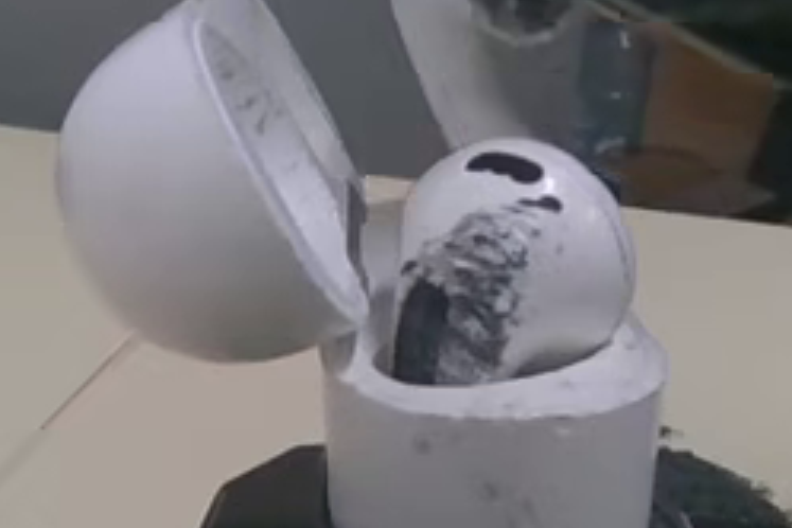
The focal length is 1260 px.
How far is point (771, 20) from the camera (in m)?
0.087
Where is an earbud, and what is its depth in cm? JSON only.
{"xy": [516, 249], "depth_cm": 7.1}
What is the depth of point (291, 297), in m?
0.070
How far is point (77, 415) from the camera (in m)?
0.392
